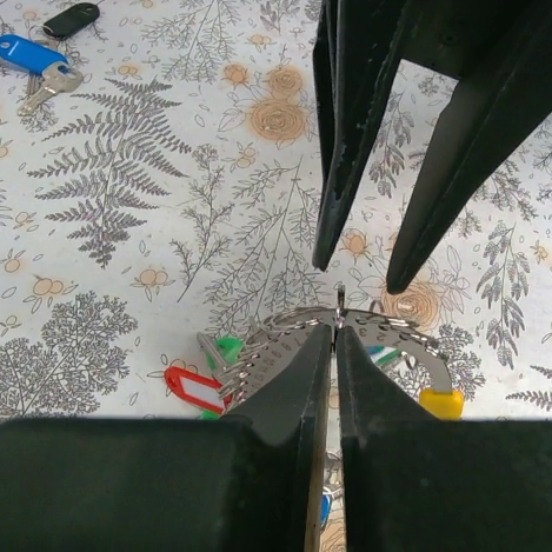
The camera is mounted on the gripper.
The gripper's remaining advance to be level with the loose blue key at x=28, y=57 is 0.250 m.
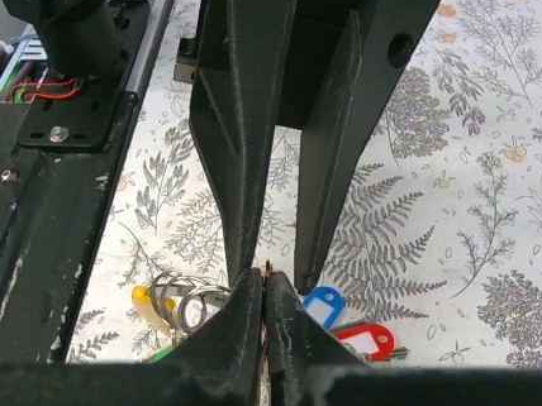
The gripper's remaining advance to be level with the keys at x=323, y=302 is 0.078 m.
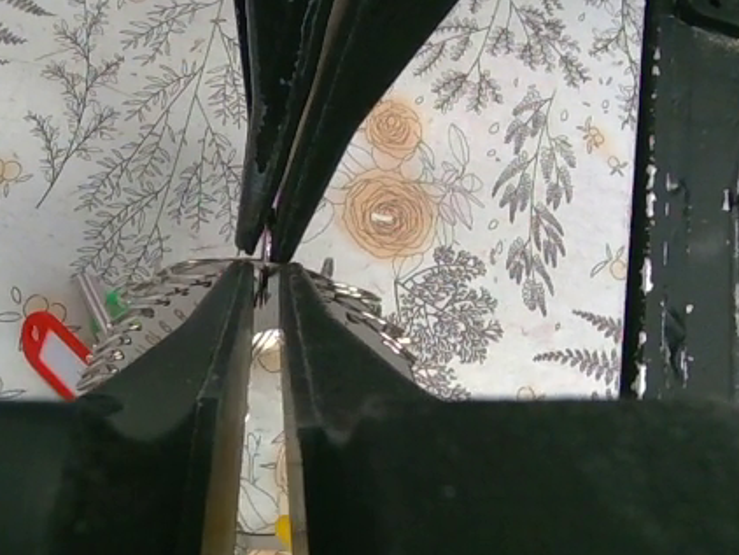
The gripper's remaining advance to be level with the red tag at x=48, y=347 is 0.034 m.
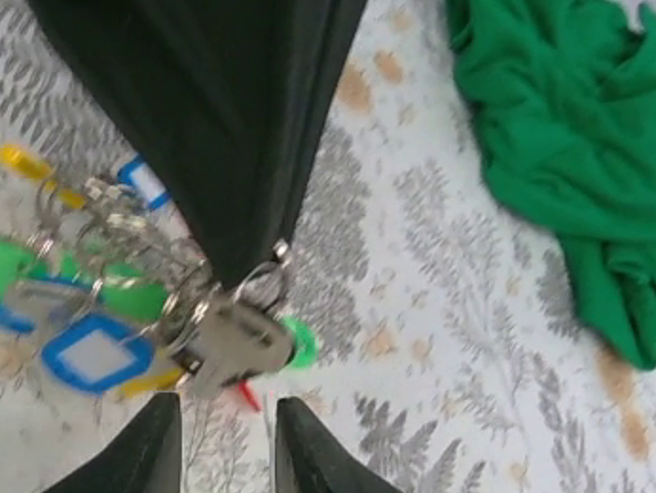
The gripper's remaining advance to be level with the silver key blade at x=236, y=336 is 0.028 m.
